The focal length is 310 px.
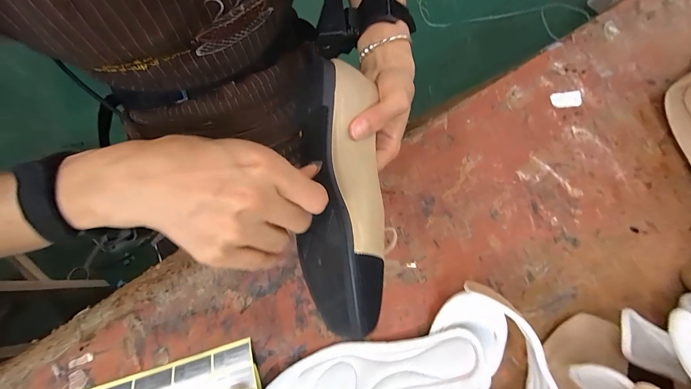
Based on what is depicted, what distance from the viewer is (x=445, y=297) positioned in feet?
1.172

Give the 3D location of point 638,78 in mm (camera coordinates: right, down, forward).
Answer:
(392, -154, 423)

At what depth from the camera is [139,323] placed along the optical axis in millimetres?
350

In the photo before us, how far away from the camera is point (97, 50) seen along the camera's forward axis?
0.782 ft

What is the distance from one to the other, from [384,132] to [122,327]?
353 mm

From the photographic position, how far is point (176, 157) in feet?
0.626

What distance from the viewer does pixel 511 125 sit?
0.412 metres

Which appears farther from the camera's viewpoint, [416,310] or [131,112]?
[131,112]

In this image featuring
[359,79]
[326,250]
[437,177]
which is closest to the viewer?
[326,250]

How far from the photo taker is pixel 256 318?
13.91 inches

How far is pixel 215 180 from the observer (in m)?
0.182

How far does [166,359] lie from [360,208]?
0.953ft

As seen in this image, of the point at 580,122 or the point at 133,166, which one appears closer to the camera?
the point at 133,166

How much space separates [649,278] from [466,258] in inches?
8.13

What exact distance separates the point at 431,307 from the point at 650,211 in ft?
0.950

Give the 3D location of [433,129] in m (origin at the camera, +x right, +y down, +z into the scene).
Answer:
(0.115, -0.085, 0.411)

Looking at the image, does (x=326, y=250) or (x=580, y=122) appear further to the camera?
(x=580, y=122)

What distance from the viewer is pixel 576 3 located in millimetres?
1322

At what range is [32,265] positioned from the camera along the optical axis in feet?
2.780

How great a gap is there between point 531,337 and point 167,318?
14.47 inches

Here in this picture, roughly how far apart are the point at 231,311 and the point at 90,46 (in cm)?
27.8

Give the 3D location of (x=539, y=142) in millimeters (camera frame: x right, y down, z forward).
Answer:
(248, -67, 405)

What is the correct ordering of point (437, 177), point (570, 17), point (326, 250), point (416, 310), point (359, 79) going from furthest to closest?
point (570, 17) > point (437, 177) > point (416, 310) > point (359, 79) > point (326, 250)
